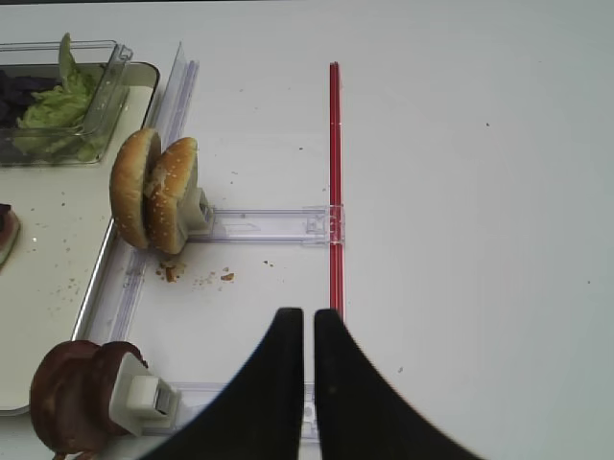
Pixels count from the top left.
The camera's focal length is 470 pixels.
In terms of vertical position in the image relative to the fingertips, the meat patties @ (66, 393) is further down.
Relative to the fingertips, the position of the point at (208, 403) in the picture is lower.
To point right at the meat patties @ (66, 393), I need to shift 132 mm to the left and 117 mm down.
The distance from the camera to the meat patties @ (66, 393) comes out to 258 mm.
